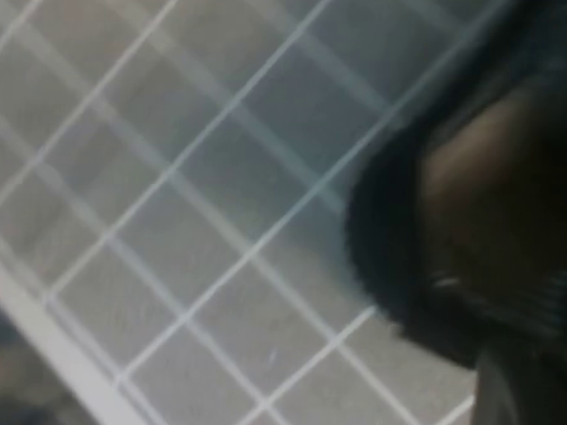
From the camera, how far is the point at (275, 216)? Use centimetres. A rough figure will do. That's 30 cm.
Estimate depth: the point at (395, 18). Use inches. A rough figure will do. Maybe 12 in.
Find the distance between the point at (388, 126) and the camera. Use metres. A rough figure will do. Roughly 0.29 m.
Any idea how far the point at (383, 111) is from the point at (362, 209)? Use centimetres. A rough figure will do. That's roughly 4 cm.
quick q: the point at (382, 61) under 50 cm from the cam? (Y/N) Y
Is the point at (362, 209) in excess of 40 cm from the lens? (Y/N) N
